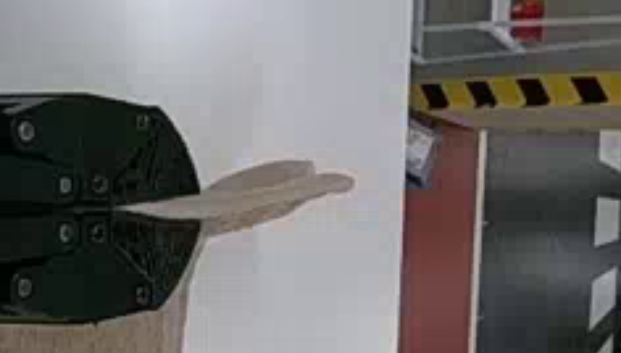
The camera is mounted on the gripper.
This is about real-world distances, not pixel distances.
The spot at pixel (x=580, y=222) and the spot at pixel (x=367, y=82) sit about 18ft from each other.
The distance separating the spot at pixel (x=419, y=140) and the spot at pixel (x=322, y=267) is roughly 6ft.
The distance from the spot at pixel (x=598, y=172) to the spot at pixel (x=514, y=204) is 10ft.
In the depth comparison of the spot at pixel (x=580, y=222) and the spot at pixel (x=322, y=267), the closer one is the spot at pixel (x=322, y=267).
